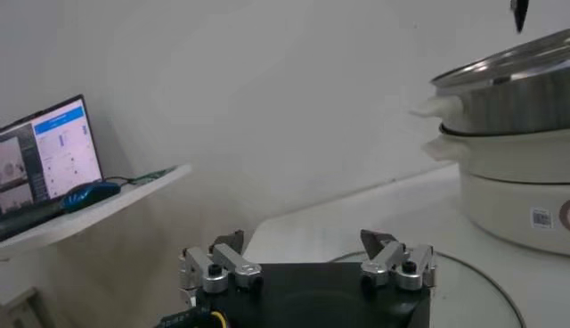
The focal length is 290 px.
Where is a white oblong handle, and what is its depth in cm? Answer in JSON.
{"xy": [442, 107], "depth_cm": 35.5}
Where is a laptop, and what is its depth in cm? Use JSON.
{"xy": [48, 151], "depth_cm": 76.8}
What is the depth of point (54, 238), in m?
0.355
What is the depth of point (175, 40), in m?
0.719
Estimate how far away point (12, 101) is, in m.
0.833
